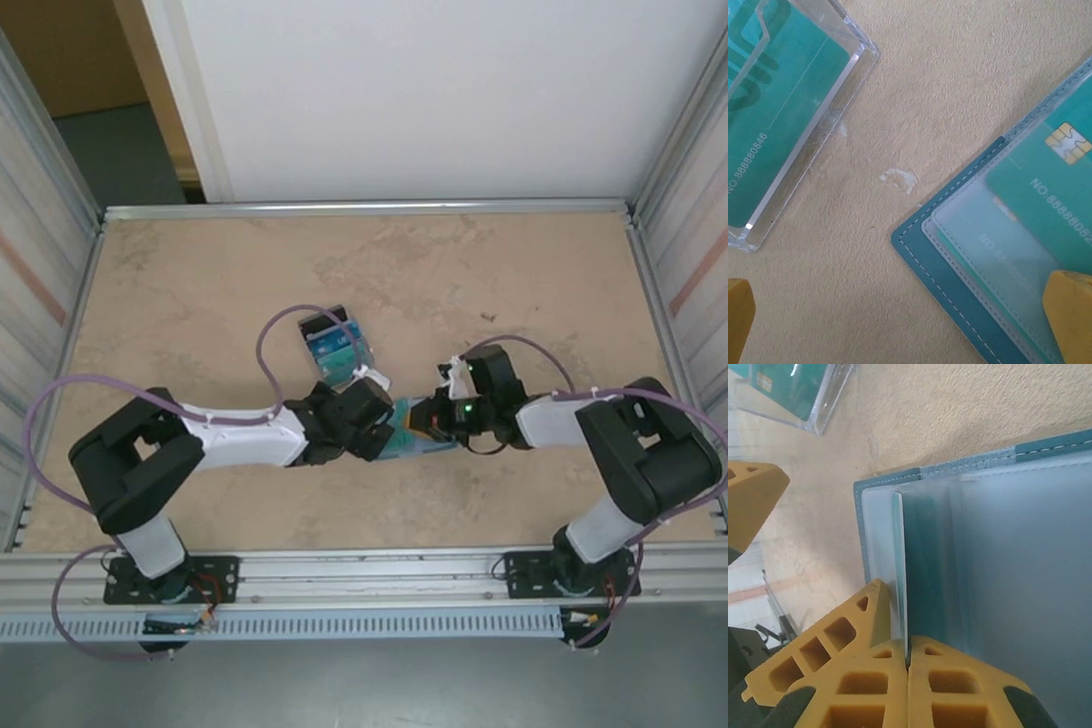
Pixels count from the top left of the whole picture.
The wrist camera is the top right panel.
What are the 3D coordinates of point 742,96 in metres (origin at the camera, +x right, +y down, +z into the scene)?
(-0.062, -0.031, 0.105)

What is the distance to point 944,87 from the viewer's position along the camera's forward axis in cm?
12.4

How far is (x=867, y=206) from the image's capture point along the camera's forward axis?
4.73 inches

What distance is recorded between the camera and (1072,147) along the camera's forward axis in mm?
105

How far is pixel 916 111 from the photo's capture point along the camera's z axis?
12.4 centimetres

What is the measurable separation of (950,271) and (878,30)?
0.358ft

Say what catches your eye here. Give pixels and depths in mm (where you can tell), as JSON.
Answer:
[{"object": "wallet", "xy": [958, 281], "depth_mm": 106}, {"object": "pocketed card", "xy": [1079, 190], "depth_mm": 102}, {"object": "clear case", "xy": [817, 145]}, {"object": "cased card", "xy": [739, 99], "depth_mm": 104}]

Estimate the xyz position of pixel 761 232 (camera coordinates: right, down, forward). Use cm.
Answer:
(-6.4, 2.2, 12.4)

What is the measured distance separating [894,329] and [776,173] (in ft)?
0.254

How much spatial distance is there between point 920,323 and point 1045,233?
5.5 centimetres

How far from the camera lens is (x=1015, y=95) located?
0.387 ft

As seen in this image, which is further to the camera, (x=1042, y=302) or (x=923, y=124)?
(x=923, y=124)

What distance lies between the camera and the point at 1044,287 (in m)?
0.101

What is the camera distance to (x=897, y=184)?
0.393 feet

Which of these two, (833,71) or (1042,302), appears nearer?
(1042,302)

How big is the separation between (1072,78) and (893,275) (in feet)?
0.331

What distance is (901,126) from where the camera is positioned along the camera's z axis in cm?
12.4
